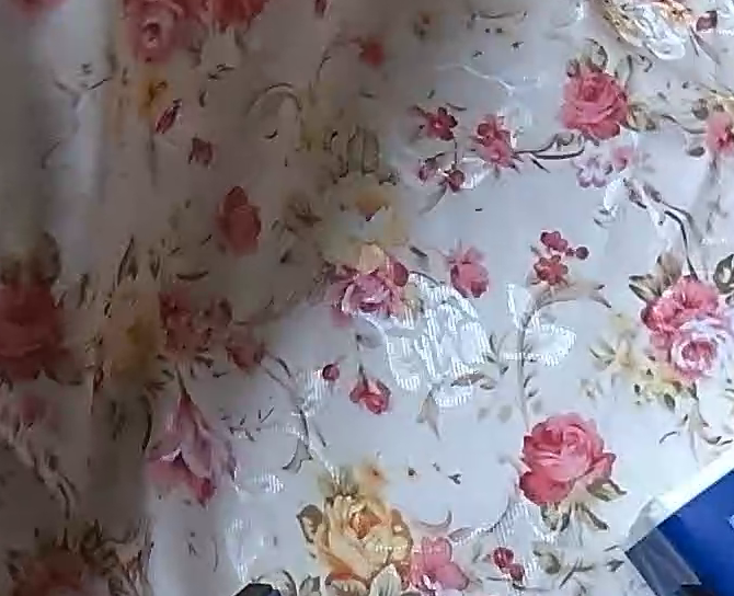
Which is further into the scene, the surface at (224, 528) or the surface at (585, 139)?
The surface at (585, 139)

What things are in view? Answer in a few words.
Floral cloth, part of a blue and white object

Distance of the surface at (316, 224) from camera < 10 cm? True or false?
False

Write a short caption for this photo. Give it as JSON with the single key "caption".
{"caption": "Shiny pale fabric printed with pink and yellow roses, partly in shadow"}

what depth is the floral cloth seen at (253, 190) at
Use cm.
22.1 cm

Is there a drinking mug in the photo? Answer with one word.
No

